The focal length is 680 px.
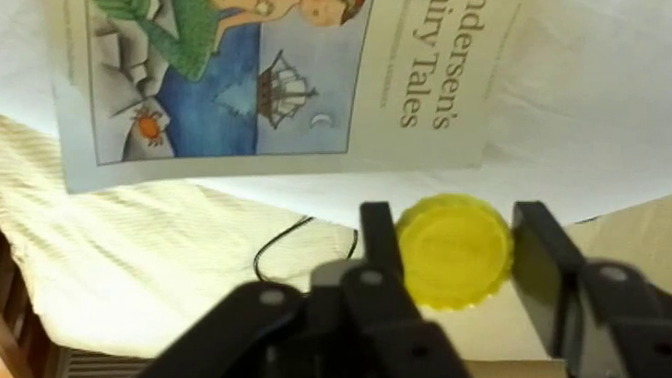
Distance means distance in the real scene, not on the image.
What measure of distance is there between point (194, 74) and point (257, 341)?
0.192 meters

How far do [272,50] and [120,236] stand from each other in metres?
0.525

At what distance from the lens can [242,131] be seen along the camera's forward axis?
0.988 feet

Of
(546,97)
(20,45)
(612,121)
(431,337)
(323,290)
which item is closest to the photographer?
(431,337)

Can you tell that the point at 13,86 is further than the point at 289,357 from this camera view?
Yes

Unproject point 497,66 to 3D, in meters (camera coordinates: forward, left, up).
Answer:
(0.315, -0.076, 0.057)

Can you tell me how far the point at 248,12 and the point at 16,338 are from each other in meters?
0.748

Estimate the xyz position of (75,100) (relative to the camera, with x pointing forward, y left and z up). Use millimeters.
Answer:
(269, 104, 36)

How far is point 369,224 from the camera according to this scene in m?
0.152

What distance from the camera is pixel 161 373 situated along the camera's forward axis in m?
0.100

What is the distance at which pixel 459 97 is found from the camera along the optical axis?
32.1 centimetres

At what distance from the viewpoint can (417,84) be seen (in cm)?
31.1

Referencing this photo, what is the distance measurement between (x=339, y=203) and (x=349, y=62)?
0.145m

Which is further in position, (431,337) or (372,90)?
(372,90)

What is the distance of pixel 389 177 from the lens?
1.276 ft

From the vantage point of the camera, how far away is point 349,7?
0.907ft

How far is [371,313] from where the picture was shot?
114 millimetres
